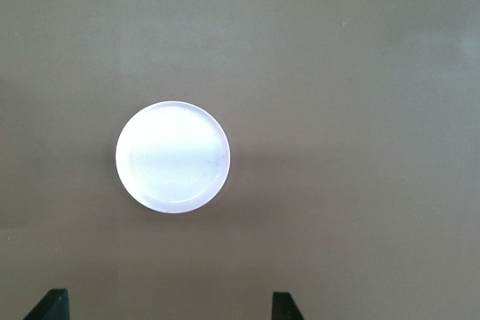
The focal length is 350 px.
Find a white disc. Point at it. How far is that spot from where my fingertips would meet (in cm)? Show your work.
Where the fingertips would meet: at (173, 300), depth ≈ 16.4 cm
White disc: at (173, 150), depth ≈ 57.4 cm
Forward = object depth − fingertip depth = 57.4 − 16.4 = 41.0 cm
Right of the fingertips ≈ -2.8 cm
Down from the fingertips ≈ -9.9 cm
Straight-line distance = √(forward² + right² + down²) = √(41.0² + (-2.8)² + (-9.9)²) = 42.3 cm
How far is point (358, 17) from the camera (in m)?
0.537
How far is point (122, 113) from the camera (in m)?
0.560
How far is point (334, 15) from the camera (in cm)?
53.5
